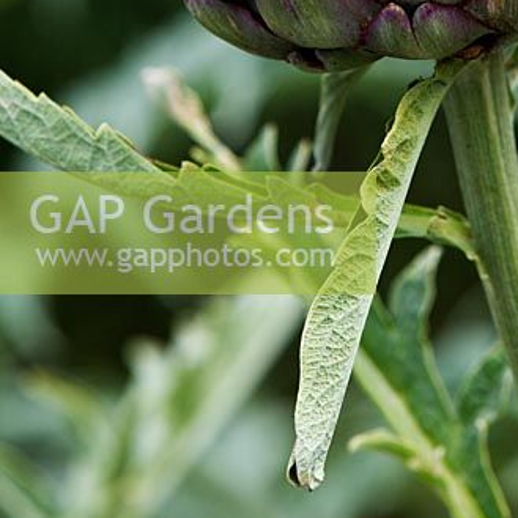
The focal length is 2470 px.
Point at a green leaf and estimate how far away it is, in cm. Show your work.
Location: (345, 279)
Edges: (292, 481), (440, 71)
Apparent size = √((440 − 292)² + (481 − 71)²) = 436 px
Physical size ≈ 7.3 cm
Depth = focal length × physical size ÷ apparent size = 2470 × 7.3 ÷ 436 = 41.4 cm
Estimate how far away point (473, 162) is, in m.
0.472
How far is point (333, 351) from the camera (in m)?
0.407
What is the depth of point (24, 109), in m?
0.438
